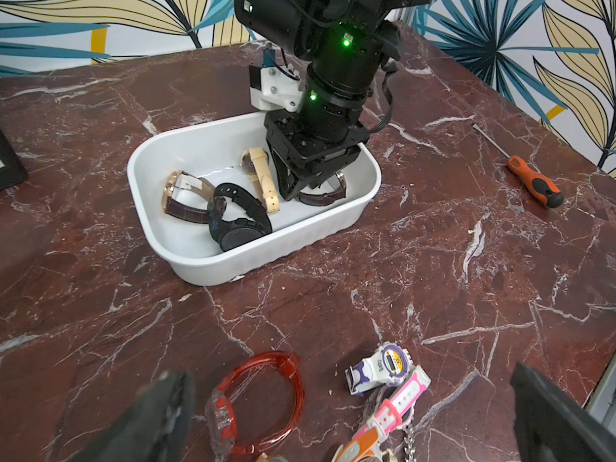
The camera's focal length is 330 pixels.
Query: Between the orange screwdriver and the pink-and-white strap, which is nearer the lens?
Result: The pink-and-white strap
Query: What would a ruler say the purple-and-white watch is, lengthwise?
Result: 6.0 cm
Query: How far does the storage box lie from the point of view of this shot?
Result: 31.6 cm
